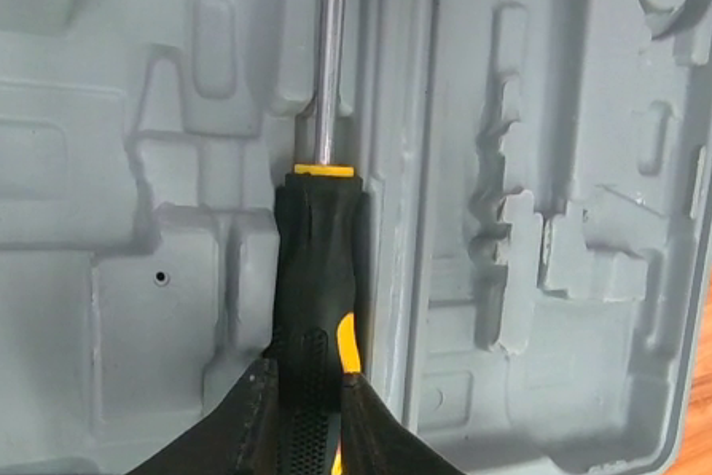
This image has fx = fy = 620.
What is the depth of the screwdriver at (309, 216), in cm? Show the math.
True size ≈ 1.9 cm
Edges: (277, 216), (355, 218)
Apparent size = sqrt((355 - 277)^2 + (218 - 216)^2) = 78 px
Distance from the camera = focal length * true size / apparent size = 620 * 1.9 / 78 = 15.1 cm
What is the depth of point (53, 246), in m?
0.136
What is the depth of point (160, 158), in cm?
14.1
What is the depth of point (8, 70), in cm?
12.6
